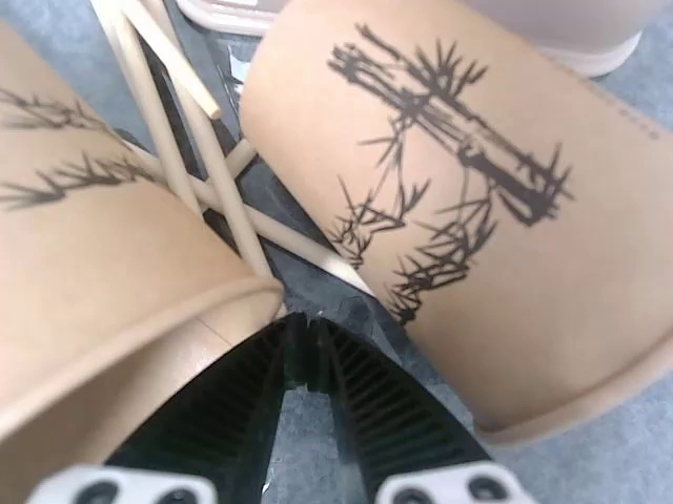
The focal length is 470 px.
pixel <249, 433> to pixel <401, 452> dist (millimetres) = 29
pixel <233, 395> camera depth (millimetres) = 100
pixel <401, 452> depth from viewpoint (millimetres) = 86
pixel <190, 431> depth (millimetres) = 88
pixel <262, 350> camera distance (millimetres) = 116
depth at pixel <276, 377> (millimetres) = 109
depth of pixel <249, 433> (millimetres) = 91
